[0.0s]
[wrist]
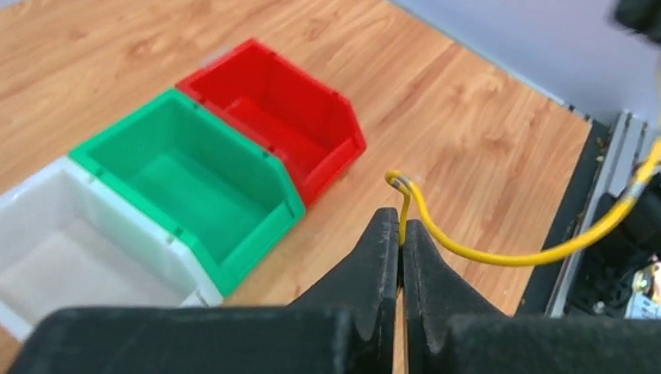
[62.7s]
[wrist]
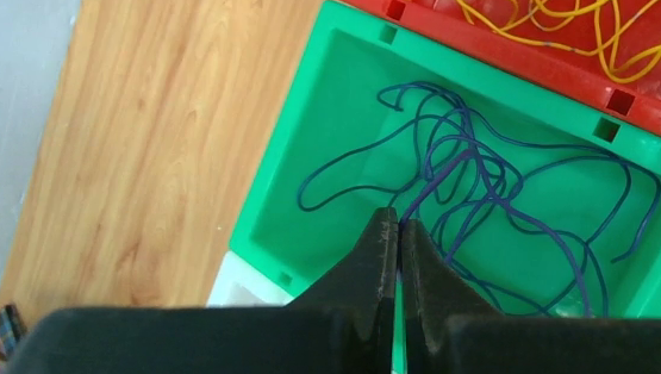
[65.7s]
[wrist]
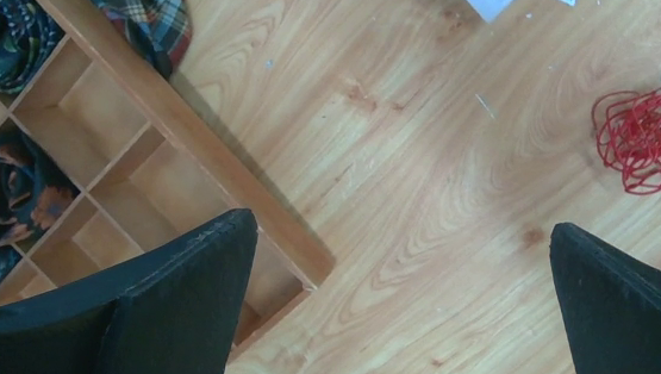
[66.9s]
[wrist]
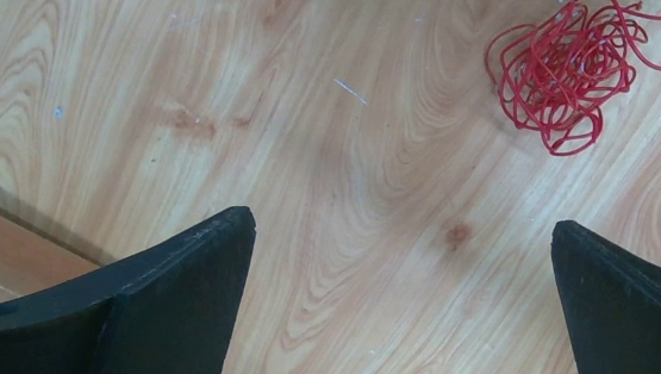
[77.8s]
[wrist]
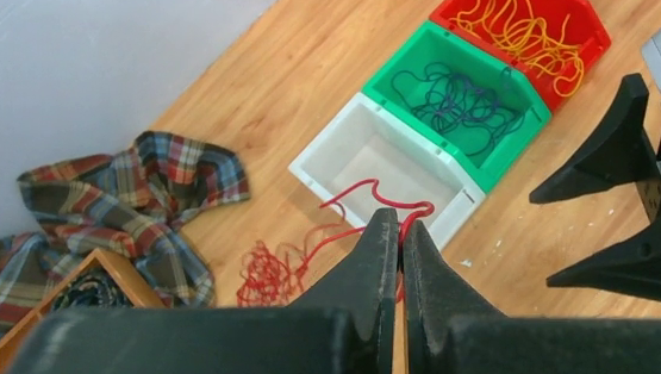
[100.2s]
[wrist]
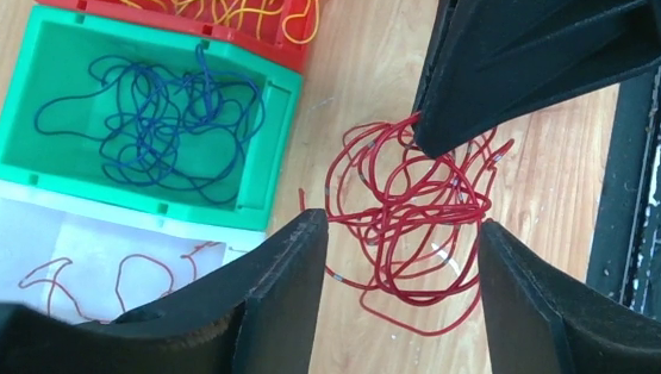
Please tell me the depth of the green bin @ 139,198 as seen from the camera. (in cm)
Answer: 35.5 cm.
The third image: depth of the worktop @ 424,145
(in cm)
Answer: 38.9 cm.
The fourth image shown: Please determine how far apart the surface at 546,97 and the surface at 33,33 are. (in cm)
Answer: 29.3 cm.
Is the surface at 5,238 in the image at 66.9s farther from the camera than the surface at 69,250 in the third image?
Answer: No.
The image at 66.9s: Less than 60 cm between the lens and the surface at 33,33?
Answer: Yes.
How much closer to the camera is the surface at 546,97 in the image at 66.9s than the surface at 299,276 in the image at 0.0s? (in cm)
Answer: 27.2 cm.
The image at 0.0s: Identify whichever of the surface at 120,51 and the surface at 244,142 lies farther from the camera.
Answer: The surface at 120,51.
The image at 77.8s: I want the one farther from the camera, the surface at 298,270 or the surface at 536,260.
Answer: The surface at 298,270.
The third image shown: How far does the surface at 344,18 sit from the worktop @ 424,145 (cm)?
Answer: 11.6 cm.
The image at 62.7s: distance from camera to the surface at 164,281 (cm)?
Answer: 38.7 cm.
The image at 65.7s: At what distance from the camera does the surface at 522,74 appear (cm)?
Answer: 35.4 cm.
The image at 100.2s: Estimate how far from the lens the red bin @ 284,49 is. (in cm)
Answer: 37.9 cm.
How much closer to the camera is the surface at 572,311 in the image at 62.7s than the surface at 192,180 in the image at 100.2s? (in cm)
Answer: 19.4 cm.
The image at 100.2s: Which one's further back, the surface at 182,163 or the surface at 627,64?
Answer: The surface at 182,163.
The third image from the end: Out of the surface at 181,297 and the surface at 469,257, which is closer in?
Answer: The surface at 181,297.
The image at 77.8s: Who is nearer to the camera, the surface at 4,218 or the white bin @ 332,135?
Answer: The white bin @ 332,135.
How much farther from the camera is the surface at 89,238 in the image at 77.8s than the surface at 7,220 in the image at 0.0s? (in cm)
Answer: 20.0 cm.
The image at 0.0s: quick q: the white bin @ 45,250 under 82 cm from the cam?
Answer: Yes.
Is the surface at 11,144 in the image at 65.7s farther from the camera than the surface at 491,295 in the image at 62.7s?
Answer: Yes.
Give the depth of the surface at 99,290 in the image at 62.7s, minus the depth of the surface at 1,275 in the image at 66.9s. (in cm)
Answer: 12.9 cm.
